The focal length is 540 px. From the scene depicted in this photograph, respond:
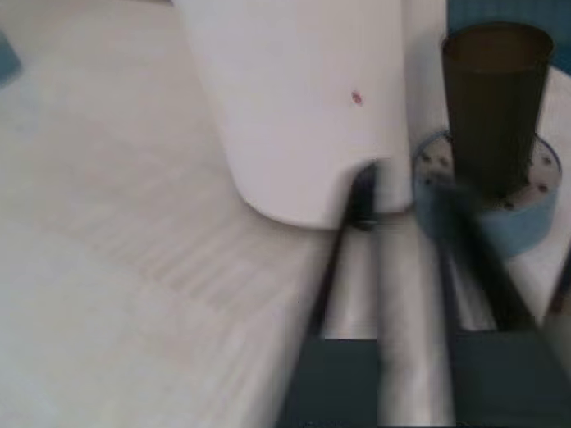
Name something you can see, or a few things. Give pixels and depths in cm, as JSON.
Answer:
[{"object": "cup", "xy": [494, 107], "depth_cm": 33.9}]

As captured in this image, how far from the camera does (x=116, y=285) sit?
490 millimetres

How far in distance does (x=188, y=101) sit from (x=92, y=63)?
25.2cm

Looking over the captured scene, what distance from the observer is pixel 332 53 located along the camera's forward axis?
0.351 m

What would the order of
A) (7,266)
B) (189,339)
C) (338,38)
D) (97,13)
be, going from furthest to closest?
1. (97,13)
2. (7,266)
3. (189,339)
4. (338,38)

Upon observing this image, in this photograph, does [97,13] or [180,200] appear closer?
[180,200]

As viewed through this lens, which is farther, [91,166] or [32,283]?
[91,166]

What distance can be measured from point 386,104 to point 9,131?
1.879 feet

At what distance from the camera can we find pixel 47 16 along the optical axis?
1.089 metres

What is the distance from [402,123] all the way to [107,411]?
0.972 feet

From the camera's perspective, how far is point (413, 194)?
17.42 inches

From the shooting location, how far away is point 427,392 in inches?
13.46

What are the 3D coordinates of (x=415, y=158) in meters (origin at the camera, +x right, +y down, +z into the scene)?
(0.109, -0.046, 0.437)

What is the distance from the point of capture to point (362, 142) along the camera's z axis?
39.8 centimetres

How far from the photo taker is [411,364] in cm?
35.9

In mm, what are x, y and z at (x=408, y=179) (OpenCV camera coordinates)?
(105, -29, 440)

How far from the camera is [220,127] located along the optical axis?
1.486 ft

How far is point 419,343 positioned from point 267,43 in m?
0.230
